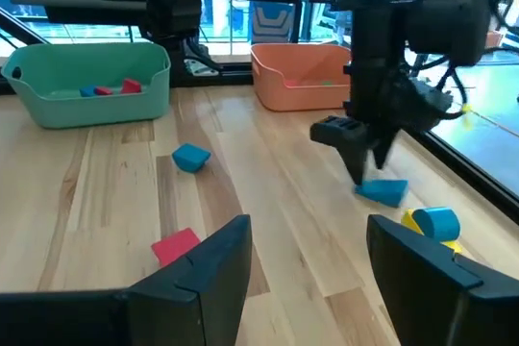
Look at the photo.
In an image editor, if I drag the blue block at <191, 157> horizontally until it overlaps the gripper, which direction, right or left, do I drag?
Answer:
right
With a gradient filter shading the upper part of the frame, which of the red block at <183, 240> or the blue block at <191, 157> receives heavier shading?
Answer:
the blue block
